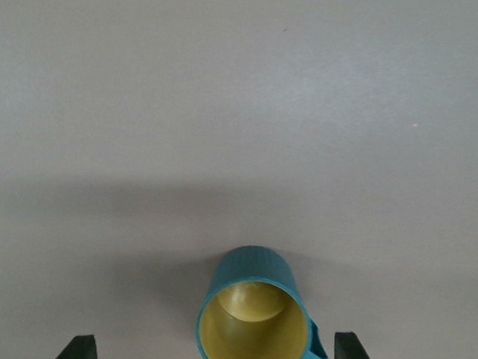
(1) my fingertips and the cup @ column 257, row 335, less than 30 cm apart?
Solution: yes
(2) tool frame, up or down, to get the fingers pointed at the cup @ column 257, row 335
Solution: down
